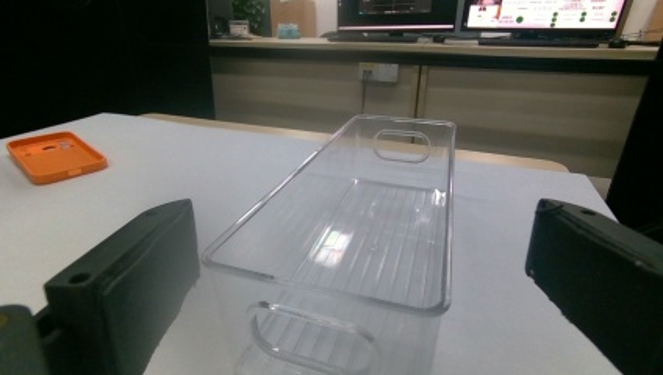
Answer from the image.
- Which is at a greater distance from the camera, point [163, 82] or the bin at [344, 235]?
= point [163, 82]
- What distance separates point [455, 49] from the camera (centimetres)? Just the number.
= 110.2
- Give me the direct distance from point [24, 196] to point [346, 321]. Give it in centimetres. Just the number.
= 39.5
- how far away is the bin at [344, 235] from point [588, 94]
Give it in centimetres. Just the number.
= 147.6
- At what distance from the camera does point [127, 46] appear (centimetres)? Just the number.
= 144.6
